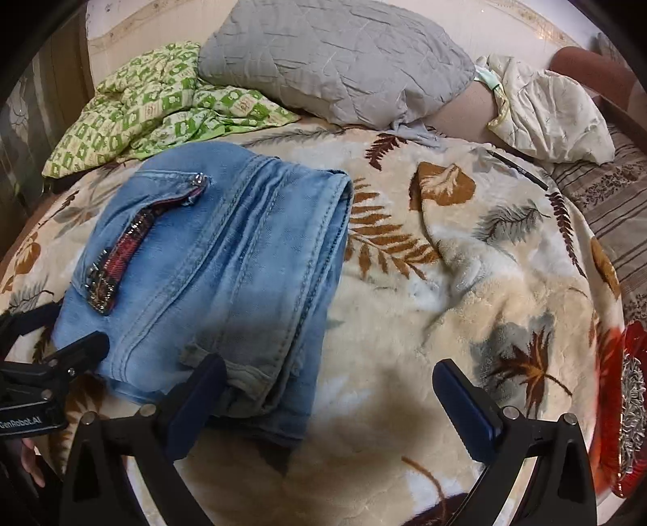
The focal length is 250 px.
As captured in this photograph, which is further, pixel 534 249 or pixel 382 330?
pixel 534 249

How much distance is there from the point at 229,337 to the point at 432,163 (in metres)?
0.36

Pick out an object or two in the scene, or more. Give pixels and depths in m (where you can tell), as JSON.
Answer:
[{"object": "green checked cloth", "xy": [154, 105], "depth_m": 0.299}, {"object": "black pen", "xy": [534, 179]}, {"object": "cream pillow", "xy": [542, 113]}, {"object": "striped sheet", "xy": [611, 202]}, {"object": "grey quilted pillow", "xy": [336, 61]}, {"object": "jeans", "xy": [210, 259], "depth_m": 0.126}]

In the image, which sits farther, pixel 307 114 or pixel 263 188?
pixel 307 114

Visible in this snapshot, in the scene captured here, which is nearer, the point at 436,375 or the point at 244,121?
the point at 436,375

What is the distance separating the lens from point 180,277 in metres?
0.12

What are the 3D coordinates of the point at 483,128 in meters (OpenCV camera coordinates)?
(0.369, -0.374, 0.416)

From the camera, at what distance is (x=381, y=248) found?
213 mm

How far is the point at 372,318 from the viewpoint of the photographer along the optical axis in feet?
0.57

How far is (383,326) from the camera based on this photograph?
0.17 meters

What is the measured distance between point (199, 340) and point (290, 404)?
0.06 m

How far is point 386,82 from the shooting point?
297 millimetres

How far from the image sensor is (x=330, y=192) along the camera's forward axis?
139 mm

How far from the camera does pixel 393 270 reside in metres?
0.20

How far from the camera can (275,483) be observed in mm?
103

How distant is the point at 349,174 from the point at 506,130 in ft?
1.50

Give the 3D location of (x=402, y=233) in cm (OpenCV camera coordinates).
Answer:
(7.1, -5.0, 22.6)

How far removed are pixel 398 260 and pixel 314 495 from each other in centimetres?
18.5
